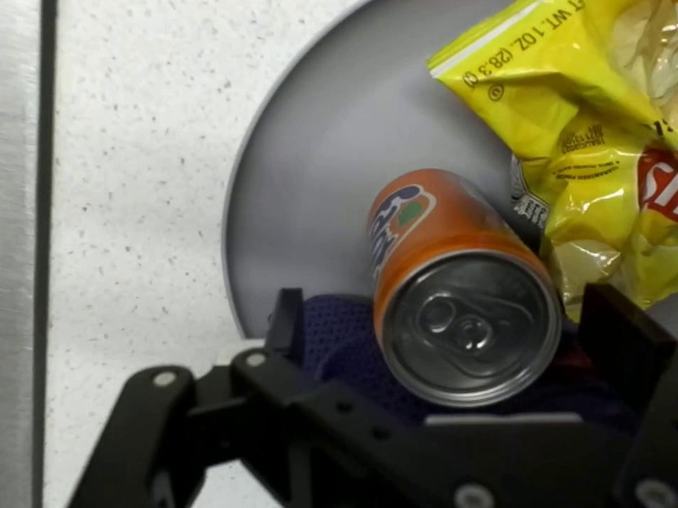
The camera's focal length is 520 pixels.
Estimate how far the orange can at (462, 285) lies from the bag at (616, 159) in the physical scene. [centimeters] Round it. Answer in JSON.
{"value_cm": 11}
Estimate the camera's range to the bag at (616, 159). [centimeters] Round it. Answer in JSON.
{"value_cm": 21}
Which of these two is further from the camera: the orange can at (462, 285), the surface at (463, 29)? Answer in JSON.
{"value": "surface at (463, 29)"}
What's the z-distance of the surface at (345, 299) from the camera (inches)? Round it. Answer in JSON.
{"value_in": 10}
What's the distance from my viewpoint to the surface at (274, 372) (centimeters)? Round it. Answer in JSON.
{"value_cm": 11}
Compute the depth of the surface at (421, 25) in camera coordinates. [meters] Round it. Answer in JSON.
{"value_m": 0.22}
